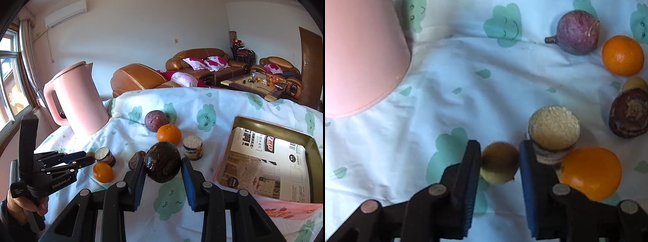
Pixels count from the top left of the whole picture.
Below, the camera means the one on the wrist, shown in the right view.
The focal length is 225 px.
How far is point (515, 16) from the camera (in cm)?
25.4
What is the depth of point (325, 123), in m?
0.18
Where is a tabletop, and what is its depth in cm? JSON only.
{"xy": [359, 152], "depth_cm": 15.5}
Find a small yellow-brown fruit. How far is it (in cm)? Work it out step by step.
Position in the image: (499, 162)
Opposite edges: (498, 184), (502, 141)
Size in pixels = √((502 - 498)² + (184 - 141)²) = 43 px
Real size ≈ 2.4 cm
Depth = focal length · real size / size in pixels = 225 · 2.4 / 43 = 12.6 cm
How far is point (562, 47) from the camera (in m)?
0.23
